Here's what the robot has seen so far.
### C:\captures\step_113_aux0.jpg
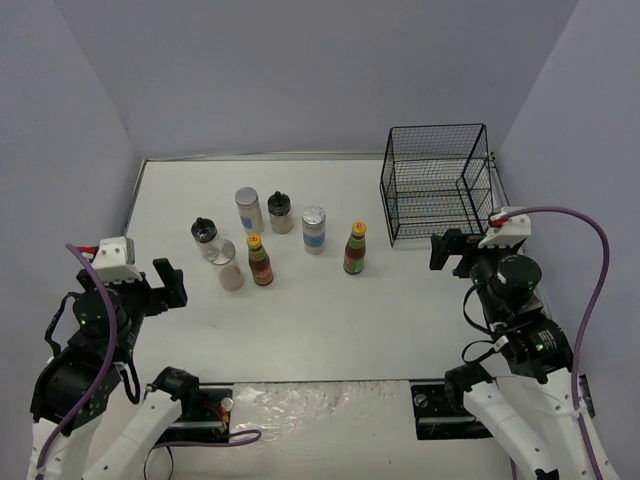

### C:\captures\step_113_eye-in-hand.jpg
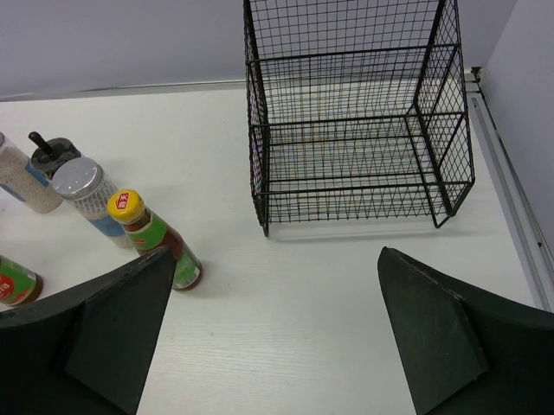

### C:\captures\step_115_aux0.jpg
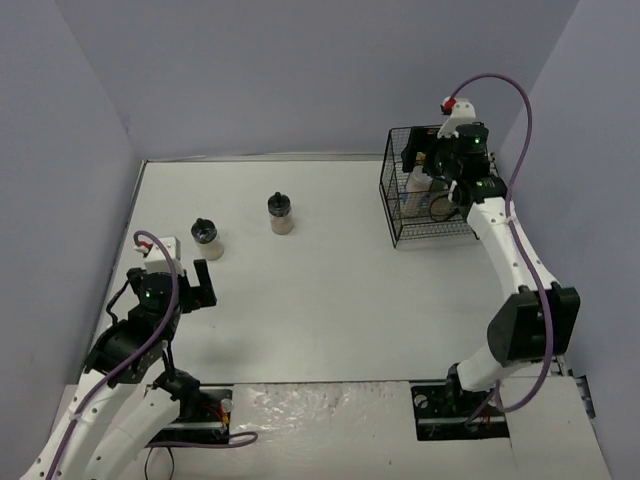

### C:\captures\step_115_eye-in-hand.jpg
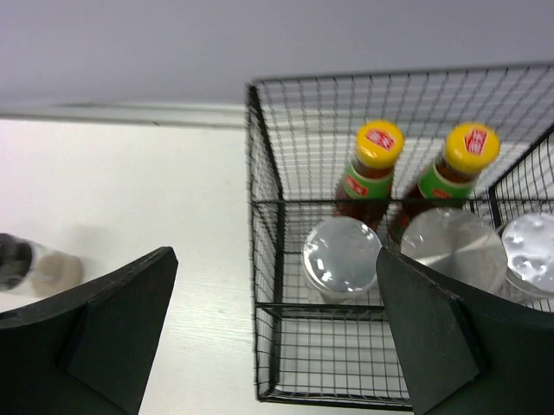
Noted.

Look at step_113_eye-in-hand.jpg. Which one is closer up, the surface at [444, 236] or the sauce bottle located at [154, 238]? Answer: The sauce bottle located at [154, 238]
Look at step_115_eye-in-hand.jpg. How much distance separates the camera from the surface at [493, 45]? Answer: Roughly 373mm
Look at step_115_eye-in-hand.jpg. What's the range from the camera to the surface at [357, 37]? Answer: Roughly 390mm
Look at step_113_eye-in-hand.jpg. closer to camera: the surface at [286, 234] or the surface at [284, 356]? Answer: The surface at [284, 356]
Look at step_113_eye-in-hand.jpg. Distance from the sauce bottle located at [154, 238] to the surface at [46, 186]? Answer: Roughly 313mm
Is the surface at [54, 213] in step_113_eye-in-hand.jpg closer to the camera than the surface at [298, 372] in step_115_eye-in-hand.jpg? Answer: No
